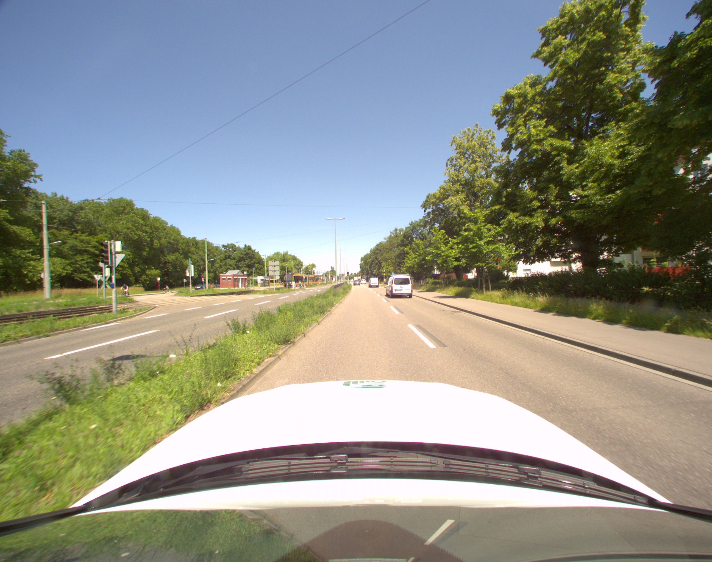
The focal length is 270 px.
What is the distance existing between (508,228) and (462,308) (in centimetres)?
824

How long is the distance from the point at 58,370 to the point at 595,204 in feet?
63.3

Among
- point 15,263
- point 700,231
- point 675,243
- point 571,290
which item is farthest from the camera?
point 15,263

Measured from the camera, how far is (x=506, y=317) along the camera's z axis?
941 cm

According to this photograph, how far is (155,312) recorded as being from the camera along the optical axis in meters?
15.0

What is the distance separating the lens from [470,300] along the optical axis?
15817 mm

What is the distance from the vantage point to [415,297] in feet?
69.5

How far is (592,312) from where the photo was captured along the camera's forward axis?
8569 millimetres

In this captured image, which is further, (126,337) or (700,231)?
(700,231)

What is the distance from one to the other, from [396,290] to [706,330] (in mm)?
15299

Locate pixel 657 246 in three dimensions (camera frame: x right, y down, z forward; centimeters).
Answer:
(1075, -120, 968)

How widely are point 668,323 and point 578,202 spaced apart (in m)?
9.78

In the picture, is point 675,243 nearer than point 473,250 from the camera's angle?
Yes

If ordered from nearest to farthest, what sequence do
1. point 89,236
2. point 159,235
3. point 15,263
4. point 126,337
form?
point 126,337
point 15,263
point 89,236
point 159,235

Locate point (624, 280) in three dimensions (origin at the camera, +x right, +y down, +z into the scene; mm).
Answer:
(11344, 41, 11464)

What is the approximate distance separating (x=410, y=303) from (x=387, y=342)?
10.7m

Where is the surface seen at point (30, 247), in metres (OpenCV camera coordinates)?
(-43.98, -4.23, 35.43)

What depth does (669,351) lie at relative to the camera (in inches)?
192

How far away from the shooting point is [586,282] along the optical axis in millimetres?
13437

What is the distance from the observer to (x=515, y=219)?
1688 cm

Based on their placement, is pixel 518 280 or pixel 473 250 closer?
pixel 473 250

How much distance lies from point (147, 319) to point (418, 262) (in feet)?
89.0

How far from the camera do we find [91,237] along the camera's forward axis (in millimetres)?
54620
